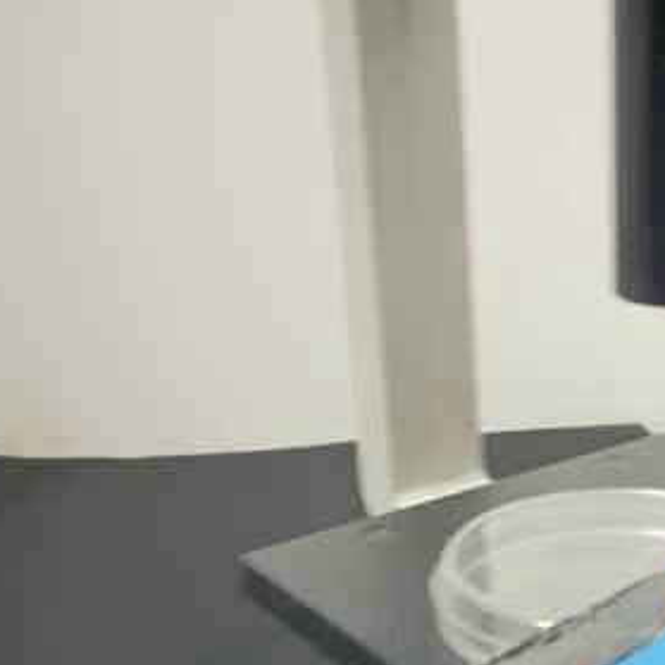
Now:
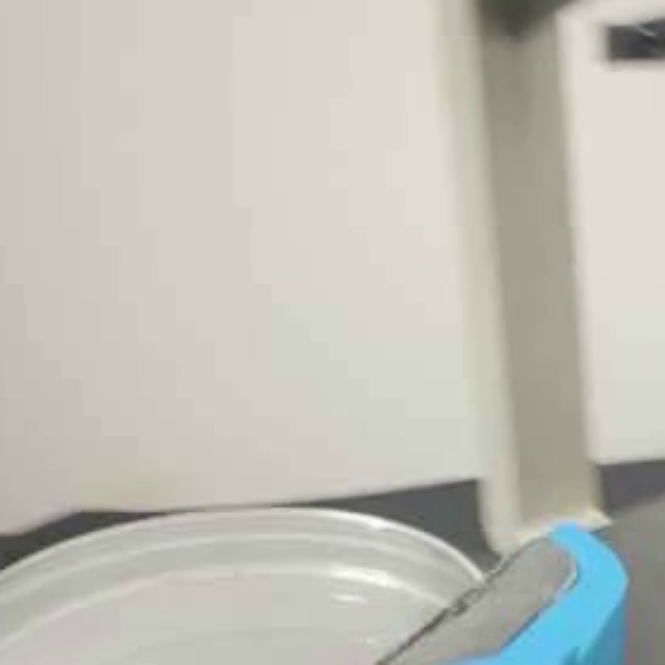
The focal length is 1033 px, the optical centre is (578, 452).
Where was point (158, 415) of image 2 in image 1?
[36, 362]
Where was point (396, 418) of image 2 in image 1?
[297, 376]
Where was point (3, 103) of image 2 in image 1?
out of view
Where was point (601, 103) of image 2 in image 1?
[521, 55]
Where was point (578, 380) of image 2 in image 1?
[464, 337]
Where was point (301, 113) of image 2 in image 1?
[201, 44]
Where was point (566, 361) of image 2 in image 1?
[451, 316]
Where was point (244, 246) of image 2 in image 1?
[135, 185]
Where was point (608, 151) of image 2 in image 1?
[527, 106]
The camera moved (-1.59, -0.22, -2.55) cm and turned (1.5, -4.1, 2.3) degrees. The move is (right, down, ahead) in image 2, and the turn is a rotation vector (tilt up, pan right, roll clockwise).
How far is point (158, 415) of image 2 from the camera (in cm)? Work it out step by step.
Same point in image 1: (36, 362)
Lens distortion: too large to triangulate
Depth by eye ≈ 93.8 cm
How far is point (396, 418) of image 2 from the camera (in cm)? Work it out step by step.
Same point in image 1: (297, 376)
Lens distortion: small
With the camera's turn undone = (297, 376) rotated by (-1.5, 4.1, -2.3) degrees = (373, 414)
Parallax in x = 373 - 396 = -23 px
Pixels from centre = 373 - 578 = -205 px
Depth = (focal length · move right - pixels from centre · move ahead) / parallax = (1033 · (-1.59) - (-205) · (-2.55)) / (-23) = (-1642.47 - 522.75) / (-23) = -2165.22 / (-23) = 94.1 cm
